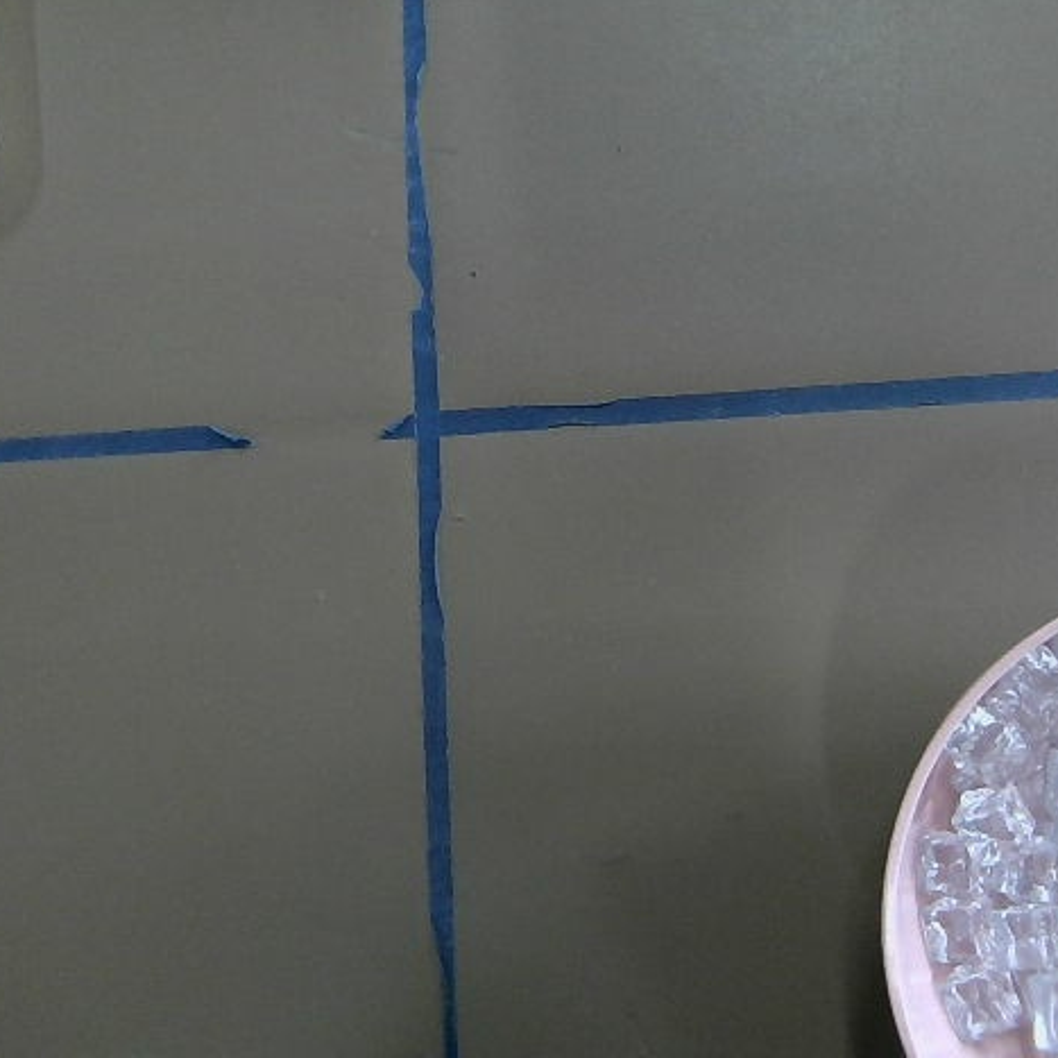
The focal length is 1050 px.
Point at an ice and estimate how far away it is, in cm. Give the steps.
Pixel: (982, 1002)
Endpoints: (948, 1010), (1013, 989)
Size in pixels = sqrt((1013 - 948)^2 + (1010 - 989)^2) = 68 px
Physical size ≈ 2.2 cm
Distance from the camera = focal length * physical size / size in pixels = 1050 * 2.2 / 68 = 34.0 cm
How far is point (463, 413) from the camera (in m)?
0.411
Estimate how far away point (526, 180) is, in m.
0.409
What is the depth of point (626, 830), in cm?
39.9
